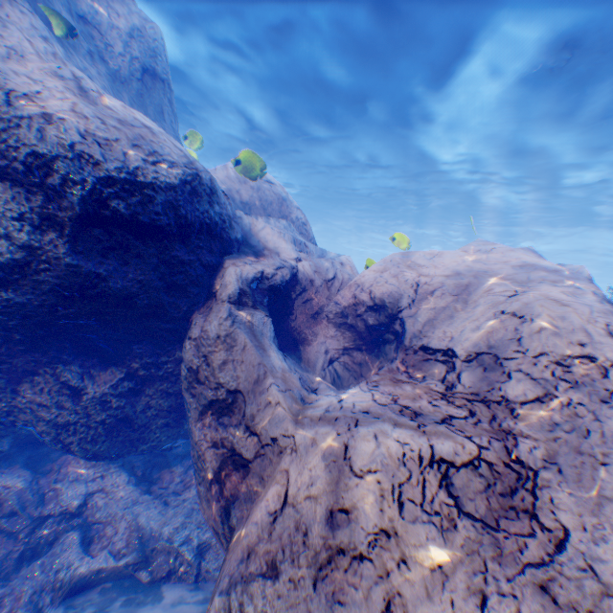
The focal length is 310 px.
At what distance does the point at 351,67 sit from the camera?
988cm

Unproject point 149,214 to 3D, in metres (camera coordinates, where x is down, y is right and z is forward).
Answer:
(-1.16, -1.96, 3.83)

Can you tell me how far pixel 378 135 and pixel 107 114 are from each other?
12.4 metres

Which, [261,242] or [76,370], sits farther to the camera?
[261,242]

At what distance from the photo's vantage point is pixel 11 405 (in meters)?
4.68

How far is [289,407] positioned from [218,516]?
1697 millimetres

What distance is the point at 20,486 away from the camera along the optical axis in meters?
5.34

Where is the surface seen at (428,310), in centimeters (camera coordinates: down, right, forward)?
(7, 188, 473)

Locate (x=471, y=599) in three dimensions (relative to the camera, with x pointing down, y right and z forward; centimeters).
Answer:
(237, 134, 248)

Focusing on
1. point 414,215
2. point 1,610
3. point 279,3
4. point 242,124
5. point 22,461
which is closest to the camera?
point 1,610

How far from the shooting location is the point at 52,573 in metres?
4.77

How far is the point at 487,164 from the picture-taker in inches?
581

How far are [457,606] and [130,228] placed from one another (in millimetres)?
4963

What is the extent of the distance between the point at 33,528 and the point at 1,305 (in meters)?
4.32

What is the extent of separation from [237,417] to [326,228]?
32.5 m

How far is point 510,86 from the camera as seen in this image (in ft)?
31.7

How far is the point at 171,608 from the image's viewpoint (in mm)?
4258

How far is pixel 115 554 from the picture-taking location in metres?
4.98

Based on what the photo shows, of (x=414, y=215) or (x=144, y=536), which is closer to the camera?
(x=144, y=536)

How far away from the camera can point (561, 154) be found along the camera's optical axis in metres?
13.0

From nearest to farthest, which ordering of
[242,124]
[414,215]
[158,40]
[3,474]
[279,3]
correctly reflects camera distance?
1. [3,474]
2. [158,40]
3. [279,3]
4. [242,124]
5. [414,215]

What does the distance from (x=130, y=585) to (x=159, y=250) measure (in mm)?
5393

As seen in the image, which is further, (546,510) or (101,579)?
(101,579)
